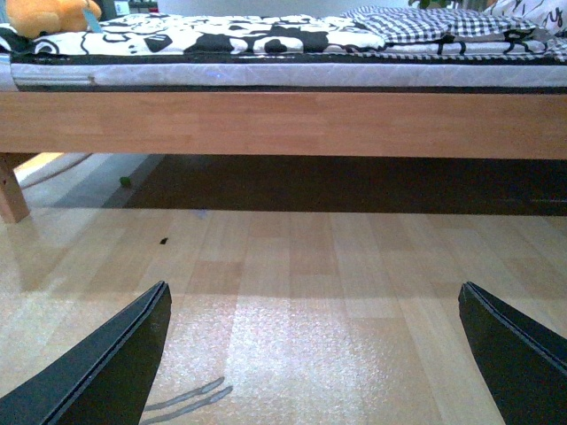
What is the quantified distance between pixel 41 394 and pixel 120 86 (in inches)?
39.13

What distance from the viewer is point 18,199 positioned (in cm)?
114.8

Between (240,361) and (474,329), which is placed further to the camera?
(240,361)

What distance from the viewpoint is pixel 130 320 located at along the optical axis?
3.24 inches

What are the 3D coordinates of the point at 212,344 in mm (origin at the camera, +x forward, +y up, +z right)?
(748, -274, -152)

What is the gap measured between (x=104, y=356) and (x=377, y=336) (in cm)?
77.3

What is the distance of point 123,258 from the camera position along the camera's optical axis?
0.998 metres

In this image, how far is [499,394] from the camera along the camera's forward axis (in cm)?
8.6

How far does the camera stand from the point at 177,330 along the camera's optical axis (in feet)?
2.584

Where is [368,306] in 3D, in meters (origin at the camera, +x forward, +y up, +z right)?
(0.846, -0.218, 0.205)

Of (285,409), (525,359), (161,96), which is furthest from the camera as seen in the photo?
(161,96)

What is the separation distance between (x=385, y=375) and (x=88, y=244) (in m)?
0.892

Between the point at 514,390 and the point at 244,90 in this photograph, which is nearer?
the point at 514,390

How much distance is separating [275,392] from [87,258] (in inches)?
26.41

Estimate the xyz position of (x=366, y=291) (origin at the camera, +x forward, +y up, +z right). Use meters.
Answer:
(0.891, -0.191, 0.209)

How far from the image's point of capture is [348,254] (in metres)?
1.015

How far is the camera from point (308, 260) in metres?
0.992

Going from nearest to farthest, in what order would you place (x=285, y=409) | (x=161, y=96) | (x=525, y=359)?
1. (x=525, y=359)
2. (x=285, y=409)
3. (x=161, y=96)

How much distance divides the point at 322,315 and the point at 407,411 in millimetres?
269

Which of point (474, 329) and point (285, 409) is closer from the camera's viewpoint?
point (474, 329)

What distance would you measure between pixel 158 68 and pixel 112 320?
3.073 feet

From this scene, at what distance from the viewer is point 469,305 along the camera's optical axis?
0.096 m

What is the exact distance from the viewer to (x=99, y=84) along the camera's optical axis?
902 millimetres
